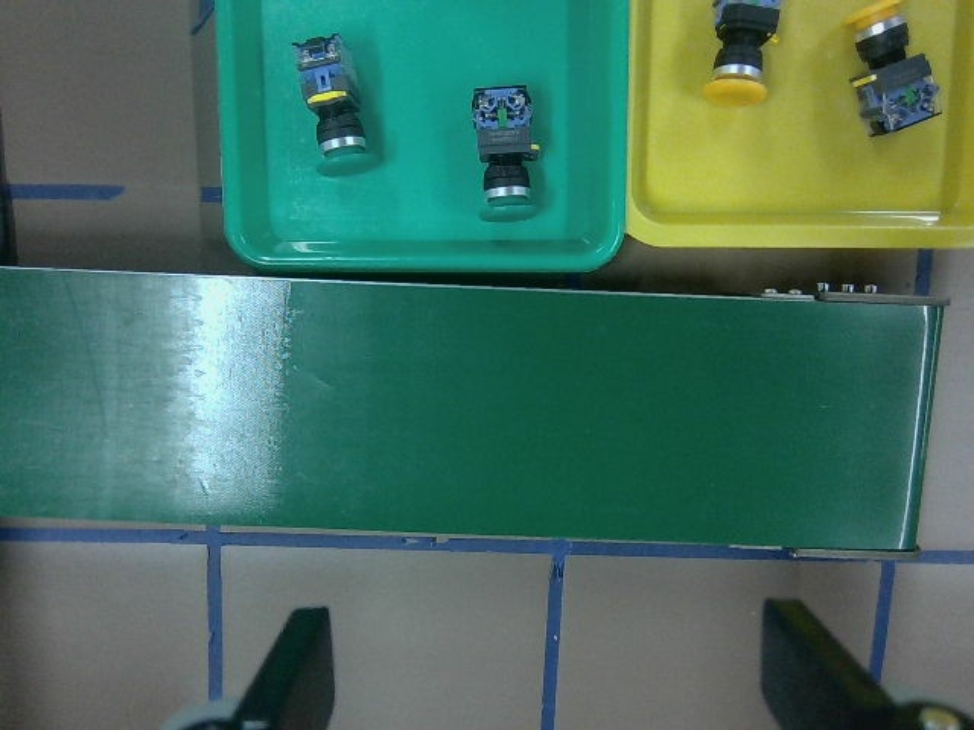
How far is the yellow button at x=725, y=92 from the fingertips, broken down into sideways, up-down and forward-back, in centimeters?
13.4 right, 20.3 up, 30.0 forward

